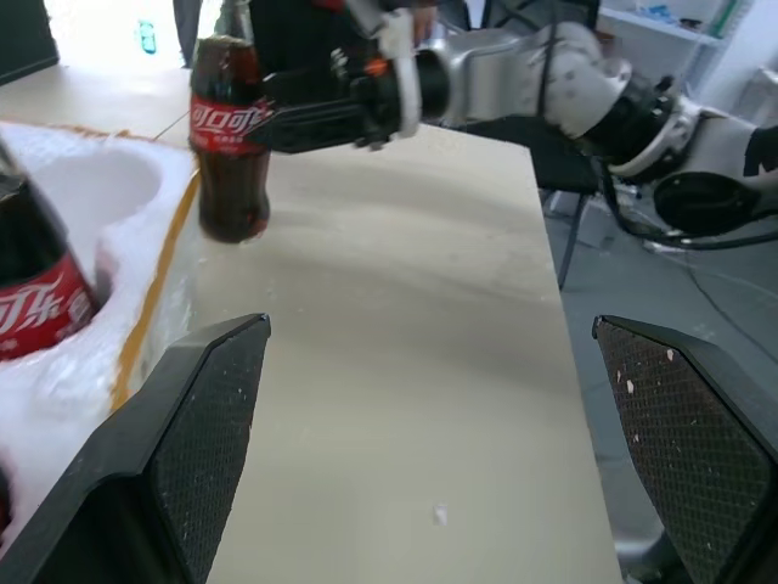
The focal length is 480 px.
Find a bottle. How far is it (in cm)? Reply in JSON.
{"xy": [227, 104], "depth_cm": 30.9}
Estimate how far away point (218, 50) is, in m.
0.30
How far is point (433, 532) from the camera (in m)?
0.24
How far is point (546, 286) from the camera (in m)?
0.41
